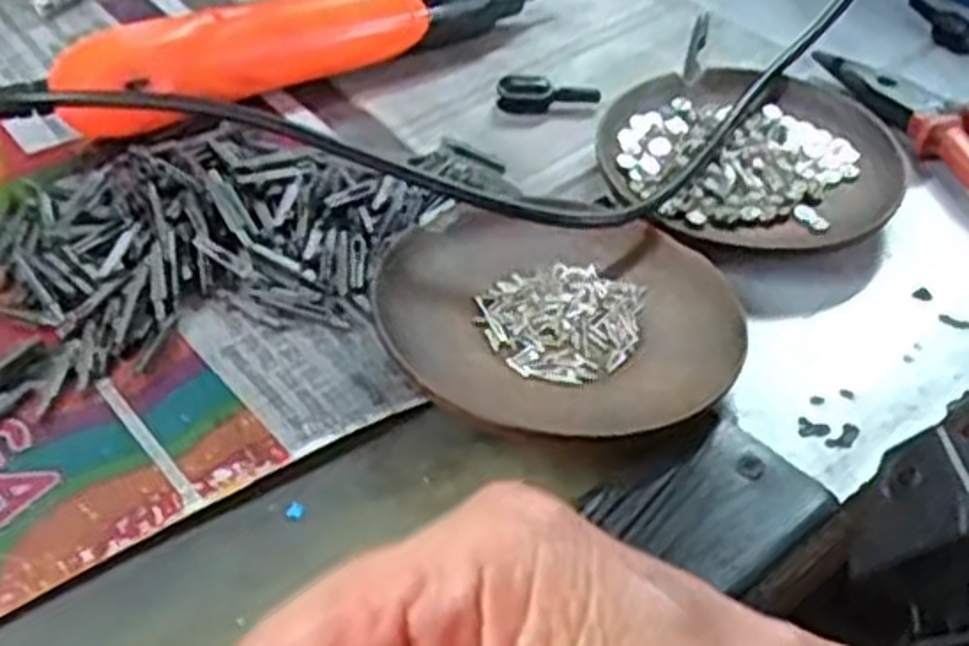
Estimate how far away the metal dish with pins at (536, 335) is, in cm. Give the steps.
Endpoints: (373, 309), (748, 342)
Actual size ~ 12.0 cm
Size in the image = sqrt((748 - 373)**2 + (342 - 309)**2) = 376 px
Focal length ~ 1110 px
Depth = focal length * actual size / size in the image = 1110 * 12.0 / 376 = 35.4 cm
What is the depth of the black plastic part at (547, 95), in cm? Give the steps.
Endpoints: (496, 94), (601, 99)
Actual size ~ 4.3 cm
Size in the image = sqrt((601 - 496)**2 + (99 - 94)**2) = 105 px
Depth = focal length * actual size / size in the image = 1110 * 4.3 / 105 = 45.5 cm
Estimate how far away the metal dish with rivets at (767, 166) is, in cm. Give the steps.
Endpoints: (595, 136), (908, 182)
Actual size ~ 12.3 cm
Size in the image = sqrt((908 - 595)**2 + (182 - 136)**2) = 316 px
Depth = focal length * actual size / size in the image = 1110 * 12.3 / 316 = 43.2 cm
